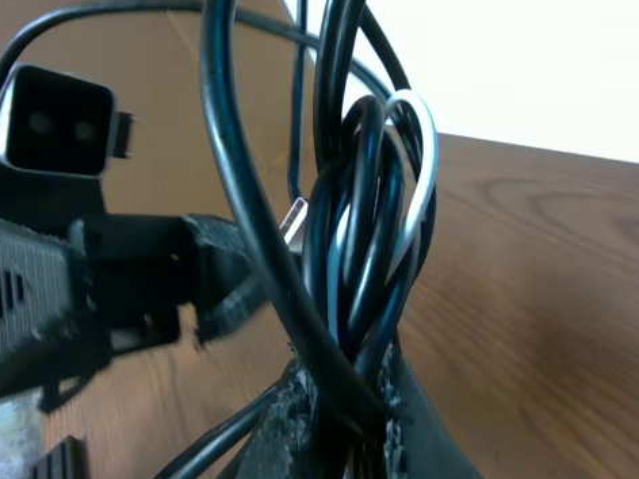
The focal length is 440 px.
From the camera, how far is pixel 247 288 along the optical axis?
8.06 inches

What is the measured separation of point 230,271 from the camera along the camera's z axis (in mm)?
212

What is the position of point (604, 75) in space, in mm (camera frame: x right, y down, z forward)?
(321, -185, 476)

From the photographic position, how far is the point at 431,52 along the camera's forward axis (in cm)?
67.1

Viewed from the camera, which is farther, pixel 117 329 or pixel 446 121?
pixel 446 121

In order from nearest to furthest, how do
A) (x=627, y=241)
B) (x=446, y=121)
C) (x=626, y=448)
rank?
(x=626, y=448) → (x=627, y=241) → (x=446, y=121)

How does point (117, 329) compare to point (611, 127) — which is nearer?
point (117, 329)

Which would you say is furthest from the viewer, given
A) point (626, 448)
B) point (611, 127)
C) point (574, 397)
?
point (611, 127)

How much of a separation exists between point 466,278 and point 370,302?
0.45 meters

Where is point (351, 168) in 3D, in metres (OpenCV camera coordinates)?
(0.008, -0.016, 0.102)

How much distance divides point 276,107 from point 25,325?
36.21 inches

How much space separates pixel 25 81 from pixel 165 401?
1.659 ft

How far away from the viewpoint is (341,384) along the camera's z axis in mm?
76

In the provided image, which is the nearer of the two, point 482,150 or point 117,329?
point 117,329

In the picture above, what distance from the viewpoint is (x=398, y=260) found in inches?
3.86

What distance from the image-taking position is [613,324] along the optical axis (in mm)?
385

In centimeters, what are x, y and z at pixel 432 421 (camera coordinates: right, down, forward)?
(1.8, 2.9, 7.0)

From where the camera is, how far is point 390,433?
0.234 ft

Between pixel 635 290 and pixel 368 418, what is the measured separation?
433mm

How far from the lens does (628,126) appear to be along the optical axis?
49.1cm

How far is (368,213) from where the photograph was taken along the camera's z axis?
0.315 feet

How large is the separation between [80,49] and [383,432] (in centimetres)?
89.1

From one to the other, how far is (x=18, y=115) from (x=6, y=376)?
0.11 meters
